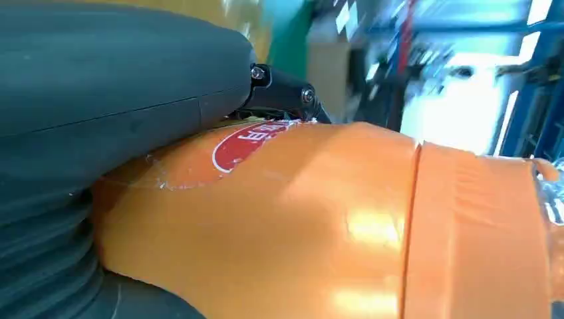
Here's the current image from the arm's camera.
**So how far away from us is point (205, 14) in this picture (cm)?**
That's 40.6 centimetres.

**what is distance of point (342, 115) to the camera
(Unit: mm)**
It's about 767 millimetres away.

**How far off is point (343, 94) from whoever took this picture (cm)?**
Estimated at 74.3 centimetres.

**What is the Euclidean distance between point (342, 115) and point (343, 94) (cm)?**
approx 5.9 centimetres

